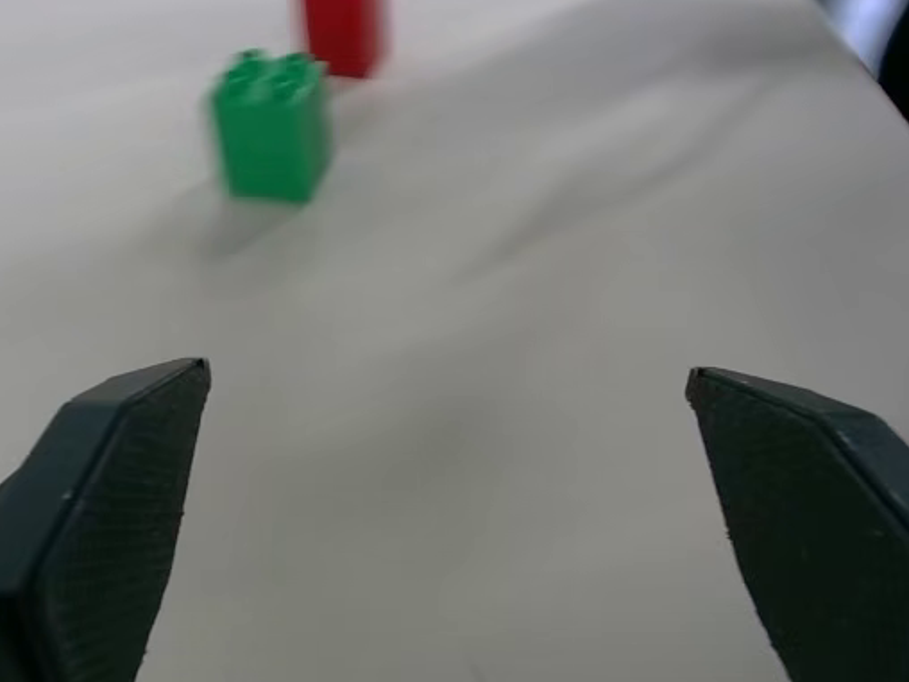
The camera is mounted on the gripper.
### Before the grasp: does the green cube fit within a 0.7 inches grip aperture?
no

